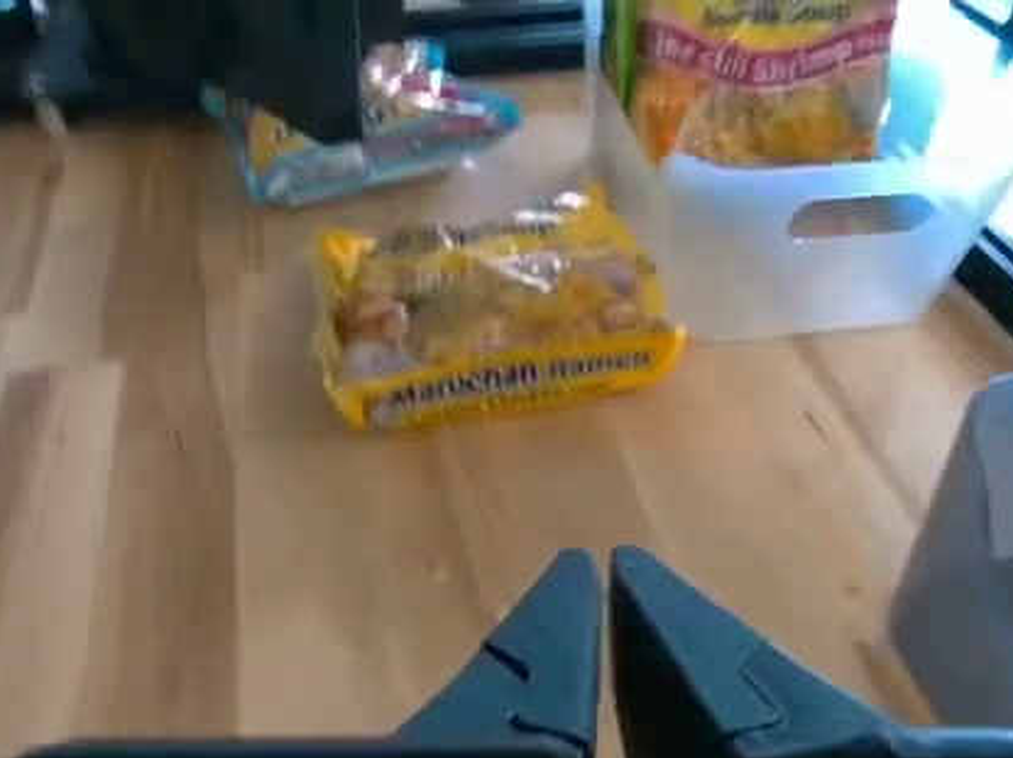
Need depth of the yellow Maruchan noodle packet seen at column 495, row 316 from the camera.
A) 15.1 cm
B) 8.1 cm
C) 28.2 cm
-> C
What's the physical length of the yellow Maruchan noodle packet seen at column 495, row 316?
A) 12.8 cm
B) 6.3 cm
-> A
